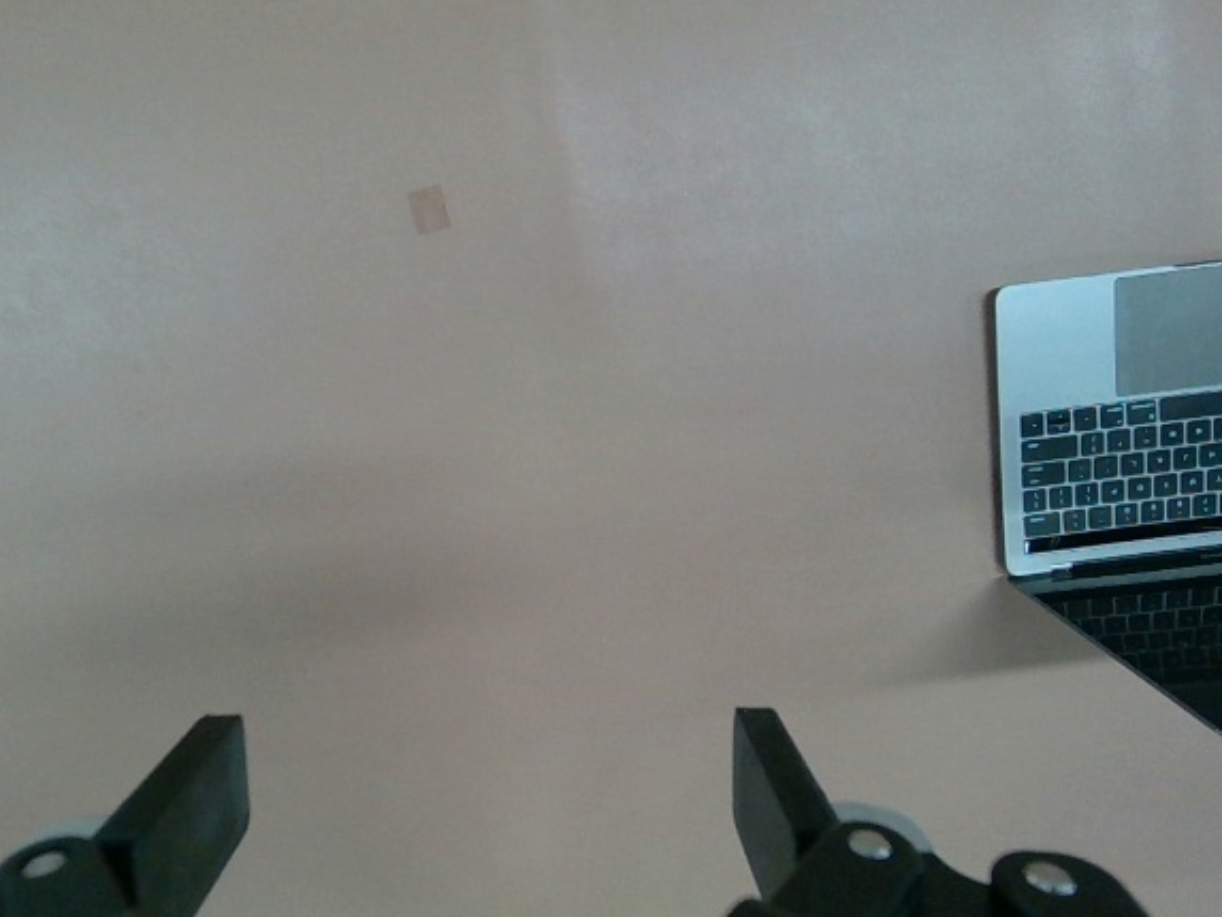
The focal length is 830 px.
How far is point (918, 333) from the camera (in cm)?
57.6
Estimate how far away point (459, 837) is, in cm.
63.1
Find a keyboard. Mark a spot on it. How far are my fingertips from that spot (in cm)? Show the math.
Where the fingertips would meet: at (494, 726), depth ~ 16.4 cm
Keyboard: at (1116, 470), depth ~ 58.4 cm
Ahead = object depth - fingertip depth = 58.4 - 16.4 = 42.0 cm
Right of the fingertips ~ 41.7 cm
Down from the fingertips ~ -2.2 cm
Straight-line distance = sqrt(ahead**2 + right**2 + down**2) = sqrt(42.0**2 + 41.7**2 + (-2.2)**2) = 59.2 cm
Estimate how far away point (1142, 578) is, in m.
0.579
